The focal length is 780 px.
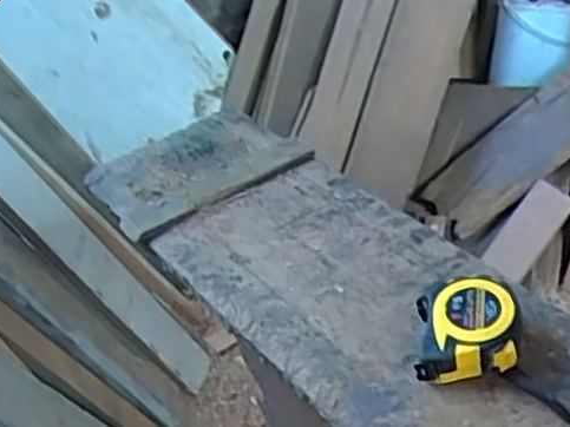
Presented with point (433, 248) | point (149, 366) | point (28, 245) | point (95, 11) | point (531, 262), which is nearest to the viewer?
point (433, 248)

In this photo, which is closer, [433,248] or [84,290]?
[433,248]

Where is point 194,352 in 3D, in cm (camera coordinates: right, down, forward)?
(-13.8, 21.0, 118.9)

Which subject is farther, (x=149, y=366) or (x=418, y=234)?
(x=149, y=366)

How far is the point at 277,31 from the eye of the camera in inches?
57.56

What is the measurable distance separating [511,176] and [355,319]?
871 mm

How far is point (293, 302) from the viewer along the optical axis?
58.6cm

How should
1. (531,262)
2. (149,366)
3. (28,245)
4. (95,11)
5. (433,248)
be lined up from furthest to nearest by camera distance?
1. (531,262)
2. (95,11)
3. (149,366)
4. (28,245)
5. (433,248)

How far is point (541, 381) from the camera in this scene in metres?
0.51

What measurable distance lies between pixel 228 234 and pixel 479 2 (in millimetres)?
948

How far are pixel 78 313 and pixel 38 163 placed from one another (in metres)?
0.22

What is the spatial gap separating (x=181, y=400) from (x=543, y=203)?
690 millimetres

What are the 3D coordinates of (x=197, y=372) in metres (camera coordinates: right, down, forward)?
(-0.132, 0.240, 1.185)

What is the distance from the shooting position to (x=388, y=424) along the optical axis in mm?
492

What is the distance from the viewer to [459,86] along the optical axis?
1404mm

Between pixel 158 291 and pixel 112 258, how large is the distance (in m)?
0.09

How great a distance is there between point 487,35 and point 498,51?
1.49 inches

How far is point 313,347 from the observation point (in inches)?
21.66

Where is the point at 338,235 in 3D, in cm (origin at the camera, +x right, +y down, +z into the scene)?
(4.4, 1.8, 64.1)

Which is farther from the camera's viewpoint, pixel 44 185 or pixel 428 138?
pixel 428 138

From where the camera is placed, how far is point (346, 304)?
58.0 cm

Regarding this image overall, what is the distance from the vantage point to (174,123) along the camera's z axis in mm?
1376

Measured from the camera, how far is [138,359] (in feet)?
3.62
